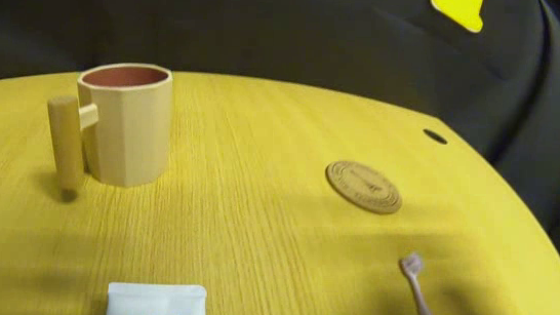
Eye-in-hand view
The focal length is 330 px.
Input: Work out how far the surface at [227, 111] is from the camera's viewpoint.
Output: It's about 45.0 cm away.
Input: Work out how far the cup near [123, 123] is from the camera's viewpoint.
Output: It's about 23.2 cm away.
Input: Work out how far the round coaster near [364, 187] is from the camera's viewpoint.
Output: It's about 36.4 cm away.
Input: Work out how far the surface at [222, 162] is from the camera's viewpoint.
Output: It's about 33.1 cm away.
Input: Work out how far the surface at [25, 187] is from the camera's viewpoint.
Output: It's about 22.6 cm away.
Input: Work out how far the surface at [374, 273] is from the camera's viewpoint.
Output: It's about 25.3 cm away.
